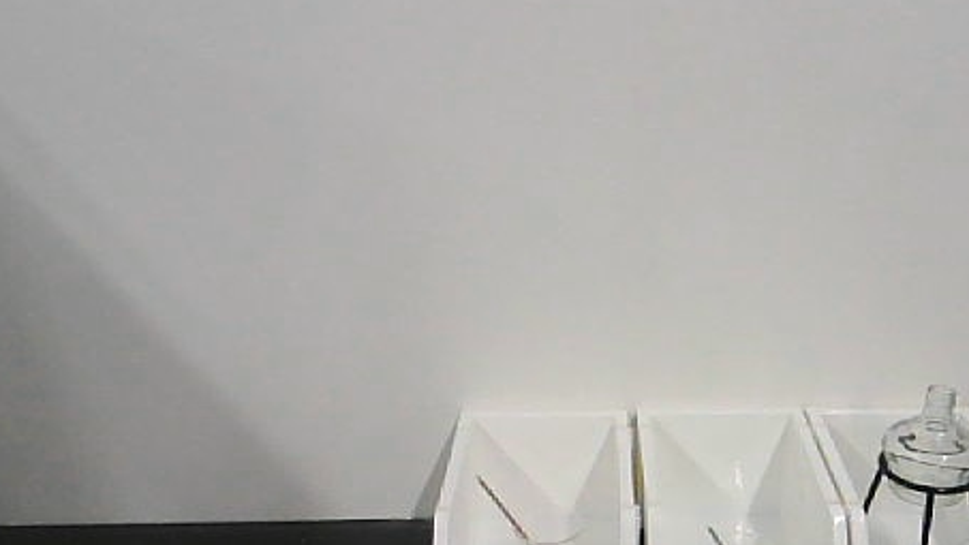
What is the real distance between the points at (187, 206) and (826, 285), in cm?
55.2
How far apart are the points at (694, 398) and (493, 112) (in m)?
0.309
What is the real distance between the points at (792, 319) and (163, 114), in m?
0.556
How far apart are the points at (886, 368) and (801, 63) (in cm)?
28.2
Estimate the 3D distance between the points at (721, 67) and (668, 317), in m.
0.217
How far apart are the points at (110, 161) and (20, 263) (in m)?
0.126
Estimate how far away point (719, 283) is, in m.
0.926
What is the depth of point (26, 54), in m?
0.827
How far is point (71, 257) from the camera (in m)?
0.898
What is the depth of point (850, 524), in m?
0.808
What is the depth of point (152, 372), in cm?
95.3
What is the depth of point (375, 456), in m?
0.980
